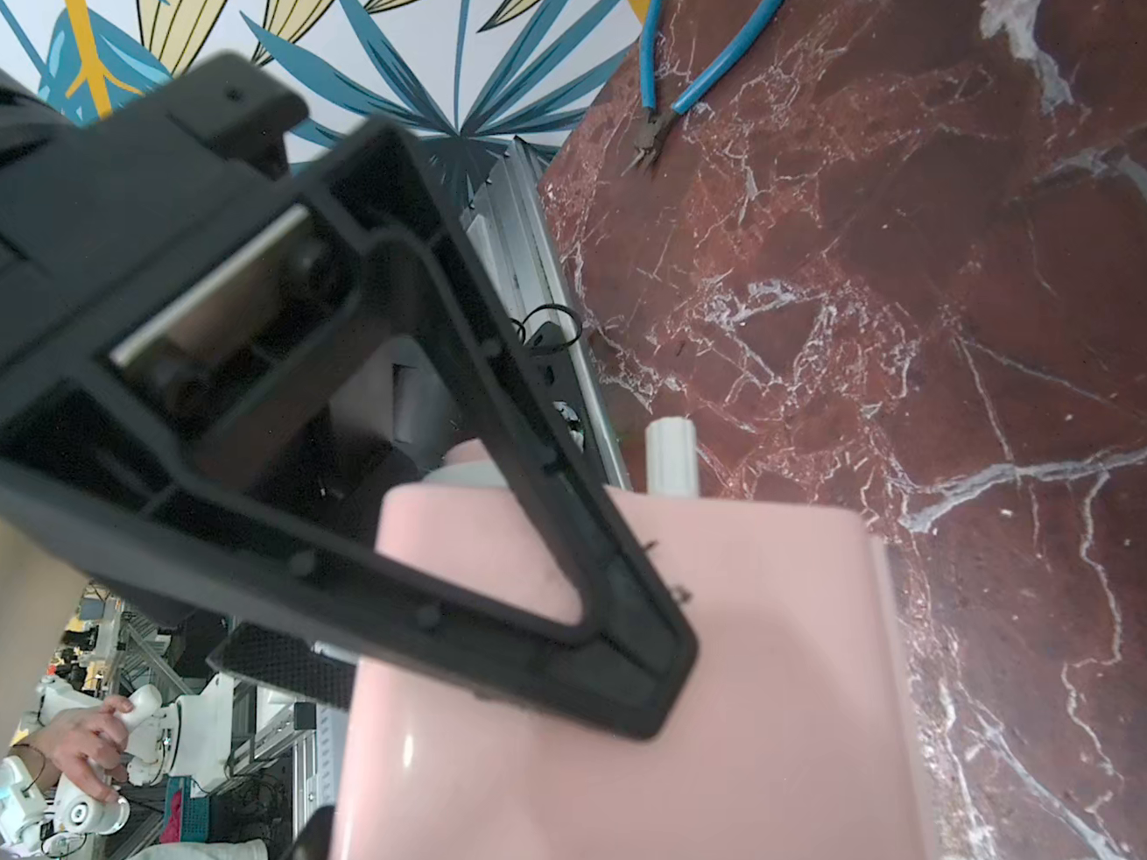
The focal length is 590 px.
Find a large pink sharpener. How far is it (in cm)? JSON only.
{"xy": [534, 844], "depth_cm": 7.1}
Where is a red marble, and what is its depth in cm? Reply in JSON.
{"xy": [967, 271], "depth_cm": 24.3}
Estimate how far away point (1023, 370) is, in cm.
22.3
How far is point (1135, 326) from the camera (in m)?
0.20
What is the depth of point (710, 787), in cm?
7.3
